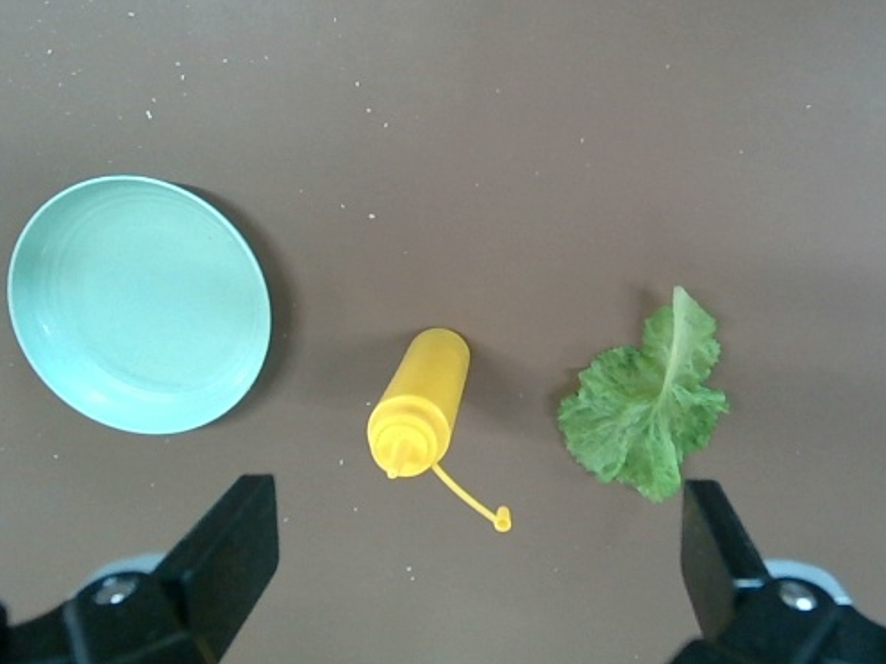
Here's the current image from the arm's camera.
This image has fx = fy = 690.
- How far does the bottle at pixel 418,402 sit to either side of the jaws?
[A] left 5 centimeters [B] right 5 centimeters
- A
- How far are the gripper fingertips from the lettuce at pixel 647,406?
[A] 64 centimeters [B] 12 centimeters [C] 36 centimeters [D] 20 centimeters
- C
